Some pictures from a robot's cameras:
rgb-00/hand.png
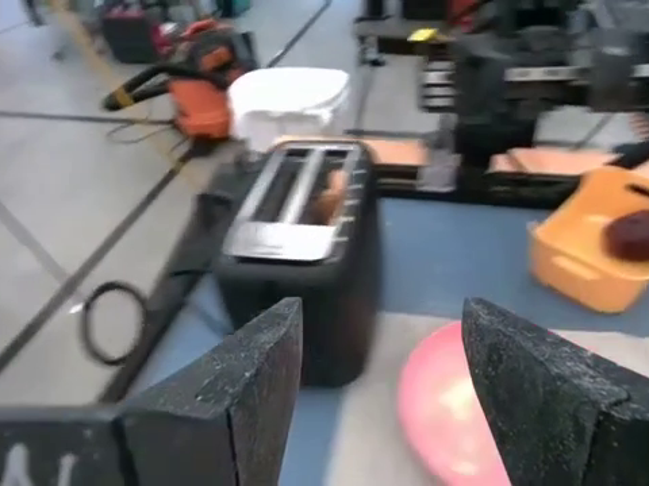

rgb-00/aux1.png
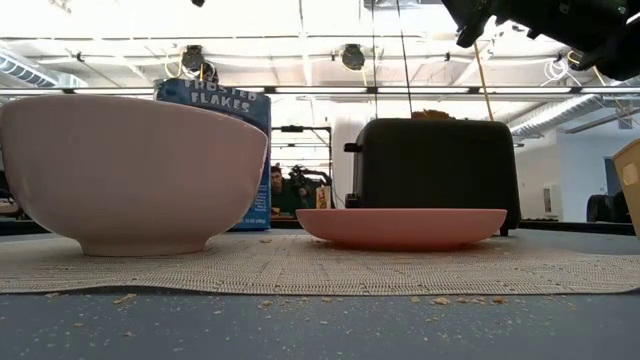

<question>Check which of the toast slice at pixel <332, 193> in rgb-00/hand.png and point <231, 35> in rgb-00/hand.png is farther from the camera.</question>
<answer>It would be point <231, 35> in rgb-00/hand.png.</answer>
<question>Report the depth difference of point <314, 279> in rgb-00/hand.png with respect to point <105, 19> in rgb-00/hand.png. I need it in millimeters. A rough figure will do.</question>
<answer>About -3163 mm.</answer>
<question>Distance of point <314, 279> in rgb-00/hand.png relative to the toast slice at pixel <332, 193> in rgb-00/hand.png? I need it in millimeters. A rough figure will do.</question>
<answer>108 mm</answer>
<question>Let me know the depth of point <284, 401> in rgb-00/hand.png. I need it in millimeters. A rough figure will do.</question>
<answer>Roughly 88 mm from the viewpoint.</answer>
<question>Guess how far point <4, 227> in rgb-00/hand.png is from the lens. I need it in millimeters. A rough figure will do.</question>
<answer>2180 mm from the camera.</answer>
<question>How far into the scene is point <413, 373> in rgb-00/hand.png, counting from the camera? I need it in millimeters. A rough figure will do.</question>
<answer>Point <413, 373> in rgb-00/hand.png sits about 458 mm away.</answer>
